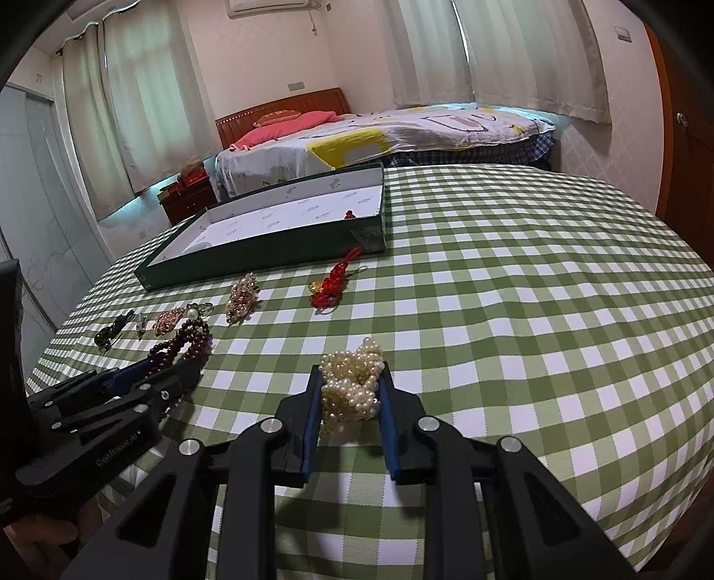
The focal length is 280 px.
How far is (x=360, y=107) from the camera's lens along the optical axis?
7.342 feet

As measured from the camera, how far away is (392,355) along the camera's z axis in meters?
0.149

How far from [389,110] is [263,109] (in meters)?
1.175

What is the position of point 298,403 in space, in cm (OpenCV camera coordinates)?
(-1.6, 3.3, 8.7)

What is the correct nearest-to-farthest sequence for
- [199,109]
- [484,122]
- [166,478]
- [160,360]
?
[166,478]
[160,360]
[484,122]
[199,109]

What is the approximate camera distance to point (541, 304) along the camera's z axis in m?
0.148

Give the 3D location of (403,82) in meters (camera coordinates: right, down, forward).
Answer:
(0.431, -1.726, 1.548)

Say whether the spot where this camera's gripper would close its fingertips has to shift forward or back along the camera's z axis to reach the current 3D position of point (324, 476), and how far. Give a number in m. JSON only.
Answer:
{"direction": "back", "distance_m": 0.027}

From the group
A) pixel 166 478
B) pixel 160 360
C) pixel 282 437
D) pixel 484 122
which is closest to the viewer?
pixel 166 478

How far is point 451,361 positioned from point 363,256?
0.130 m

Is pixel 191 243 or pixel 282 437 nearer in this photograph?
pixel 282 437

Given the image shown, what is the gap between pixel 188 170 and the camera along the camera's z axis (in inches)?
69.81

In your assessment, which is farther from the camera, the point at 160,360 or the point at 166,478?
the point at 160,360

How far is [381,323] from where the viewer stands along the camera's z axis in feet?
0.557

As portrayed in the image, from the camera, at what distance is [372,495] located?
0.092 meters

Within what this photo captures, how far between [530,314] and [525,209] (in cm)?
18.0

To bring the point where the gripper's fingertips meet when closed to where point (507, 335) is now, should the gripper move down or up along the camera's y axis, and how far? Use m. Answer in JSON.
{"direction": "up", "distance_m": 0.020}

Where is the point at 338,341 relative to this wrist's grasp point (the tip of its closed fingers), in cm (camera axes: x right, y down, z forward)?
(-0.7, -1.5, 3.8)

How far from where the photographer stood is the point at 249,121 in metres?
2.005

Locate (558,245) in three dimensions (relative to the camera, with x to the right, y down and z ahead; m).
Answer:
(0.190, -0.055, 0.189)

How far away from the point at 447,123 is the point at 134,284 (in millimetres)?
1061

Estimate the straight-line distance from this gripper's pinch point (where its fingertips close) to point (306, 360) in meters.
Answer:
0.040

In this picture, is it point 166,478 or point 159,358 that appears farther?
point 159,358

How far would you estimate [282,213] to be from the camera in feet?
1.233

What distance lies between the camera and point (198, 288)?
267 millimetres

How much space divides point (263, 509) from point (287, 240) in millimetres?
216

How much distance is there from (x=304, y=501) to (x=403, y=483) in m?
0.057
